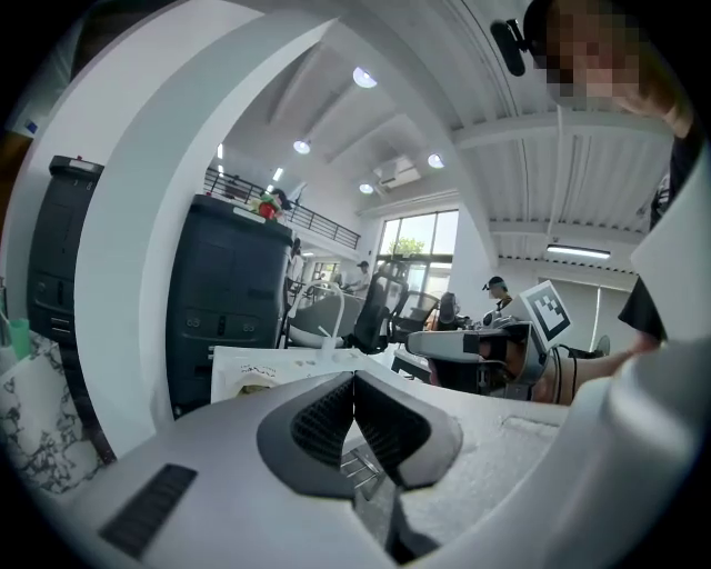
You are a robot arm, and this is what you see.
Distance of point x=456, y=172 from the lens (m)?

1.576

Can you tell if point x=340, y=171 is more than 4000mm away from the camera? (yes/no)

yes

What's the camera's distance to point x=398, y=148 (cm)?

422.5

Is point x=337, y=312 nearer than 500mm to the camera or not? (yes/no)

no

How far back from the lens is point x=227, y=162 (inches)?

160.1

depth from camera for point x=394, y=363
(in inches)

45.1

